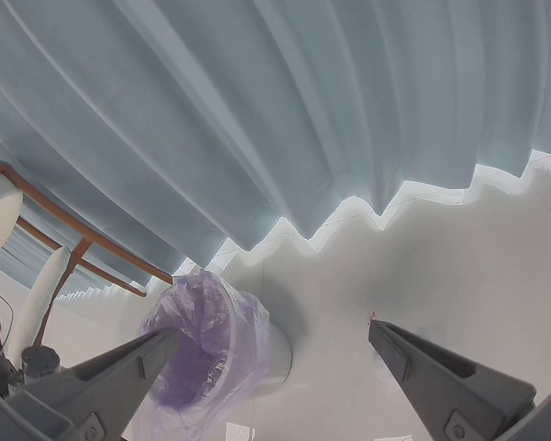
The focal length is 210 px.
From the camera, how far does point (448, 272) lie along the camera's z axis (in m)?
0.348

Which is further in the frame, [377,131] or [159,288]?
[159,288]

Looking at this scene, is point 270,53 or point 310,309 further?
point 310,309

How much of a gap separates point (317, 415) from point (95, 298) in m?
1.412

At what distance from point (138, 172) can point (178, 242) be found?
23.8cm

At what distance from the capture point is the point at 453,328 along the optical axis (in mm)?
284

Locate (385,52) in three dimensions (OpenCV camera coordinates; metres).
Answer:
(0.172, -0.264, 0.254)

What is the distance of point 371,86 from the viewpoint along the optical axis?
306mm

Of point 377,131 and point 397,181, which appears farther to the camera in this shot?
point 397,181

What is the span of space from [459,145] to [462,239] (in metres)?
0.205

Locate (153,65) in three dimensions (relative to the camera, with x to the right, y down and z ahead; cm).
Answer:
(-22.7, -29.1, 30.3)

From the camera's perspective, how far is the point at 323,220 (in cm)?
55.1

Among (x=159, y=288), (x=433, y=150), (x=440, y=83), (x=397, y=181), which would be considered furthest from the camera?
(x=159, y=288)

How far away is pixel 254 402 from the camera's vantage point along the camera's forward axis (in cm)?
37.1

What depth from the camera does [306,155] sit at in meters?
0.443

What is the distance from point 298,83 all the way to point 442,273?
0.470 m

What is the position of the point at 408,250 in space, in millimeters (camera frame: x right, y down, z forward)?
(297, 64, 419)

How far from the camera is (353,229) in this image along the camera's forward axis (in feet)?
1.707

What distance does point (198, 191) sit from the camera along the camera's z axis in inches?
18.74

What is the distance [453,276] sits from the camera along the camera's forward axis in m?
0.338

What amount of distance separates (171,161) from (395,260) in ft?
1.749

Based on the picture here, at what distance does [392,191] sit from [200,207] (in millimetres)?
480

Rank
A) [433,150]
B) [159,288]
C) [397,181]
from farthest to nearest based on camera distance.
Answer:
[159,288], [397,181], [433,150]
